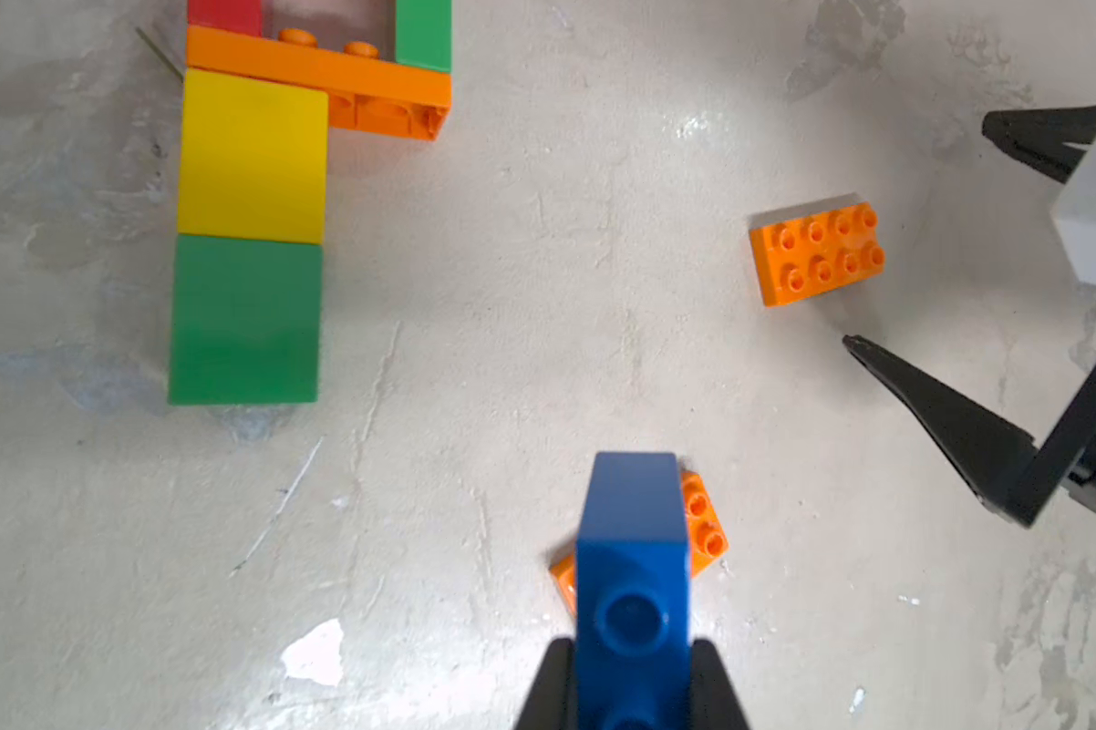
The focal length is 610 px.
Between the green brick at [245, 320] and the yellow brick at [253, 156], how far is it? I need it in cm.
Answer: Approx. 3.9 cm
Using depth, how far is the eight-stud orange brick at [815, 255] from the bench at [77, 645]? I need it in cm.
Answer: Approx. 26.5 cm
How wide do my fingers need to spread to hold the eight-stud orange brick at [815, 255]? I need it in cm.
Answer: Approx. 3.1 cm
